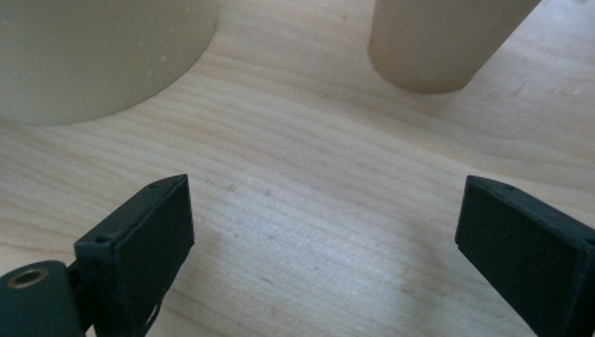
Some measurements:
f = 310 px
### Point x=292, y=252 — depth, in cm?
11.0 cm

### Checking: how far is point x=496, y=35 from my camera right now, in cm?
11.5 cm

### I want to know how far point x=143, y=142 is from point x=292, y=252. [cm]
7.9 cm

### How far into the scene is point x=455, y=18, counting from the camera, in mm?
106 mm

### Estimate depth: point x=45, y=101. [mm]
121 mm

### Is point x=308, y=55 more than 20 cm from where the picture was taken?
no

